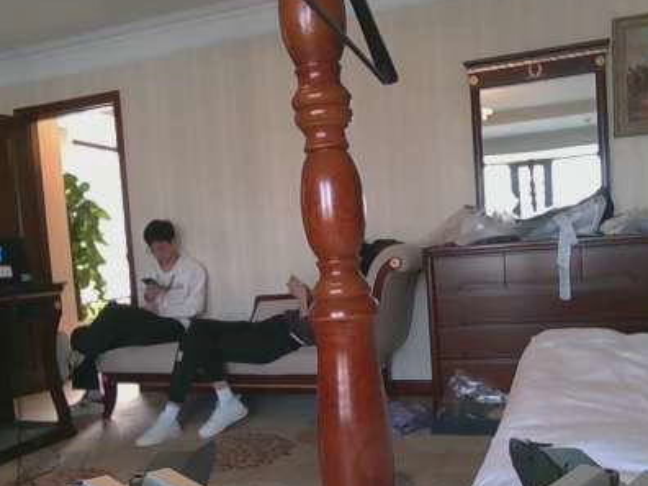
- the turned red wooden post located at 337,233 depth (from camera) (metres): 0.79
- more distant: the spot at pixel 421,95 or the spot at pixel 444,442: spot at pixel 421,95
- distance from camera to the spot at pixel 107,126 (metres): 4.81
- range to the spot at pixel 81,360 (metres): 3.56
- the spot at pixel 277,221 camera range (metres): 4.11
